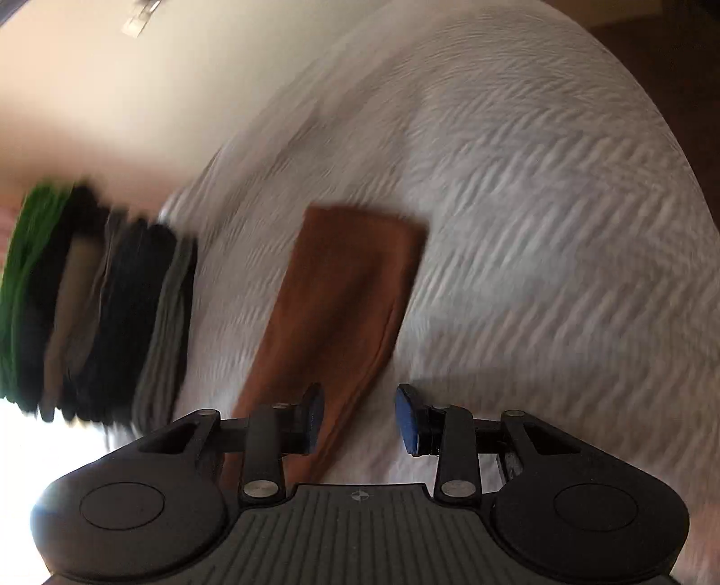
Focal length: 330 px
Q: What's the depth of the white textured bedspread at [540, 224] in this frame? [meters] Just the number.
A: 0.123
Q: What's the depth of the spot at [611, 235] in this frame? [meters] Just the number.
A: 0.100
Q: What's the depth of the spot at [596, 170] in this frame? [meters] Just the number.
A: 0.108
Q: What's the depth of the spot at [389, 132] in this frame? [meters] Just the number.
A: 0.209
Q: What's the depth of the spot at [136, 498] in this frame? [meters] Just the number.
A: 0.046
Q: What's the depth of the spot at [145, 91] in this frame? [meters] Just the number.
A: 0.932
